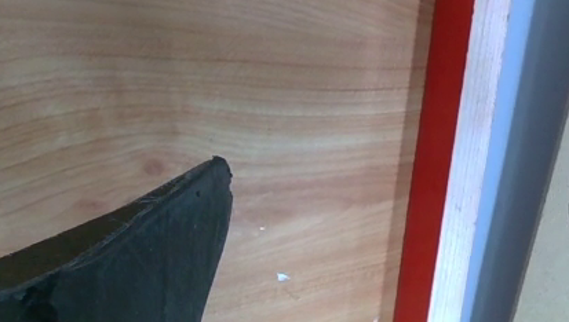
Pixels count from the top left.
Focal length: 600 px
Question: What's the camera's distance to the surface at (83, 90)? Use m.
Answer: Roughly 0.162 m from the viewpoint.

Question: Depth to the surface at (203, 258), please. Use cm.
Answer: That's 13.9 cm.

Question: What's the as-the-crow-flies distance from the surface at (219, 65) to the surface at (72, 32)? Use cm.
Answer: Around 3.8 cm, point to point.

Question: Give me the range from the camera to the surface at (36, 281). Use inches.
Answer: About 3.3 in.

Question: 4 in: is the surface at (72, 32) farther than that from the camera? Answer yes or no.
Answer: Yes.

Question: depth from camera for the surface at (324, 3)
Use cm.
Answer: Close to 17.8 cm.

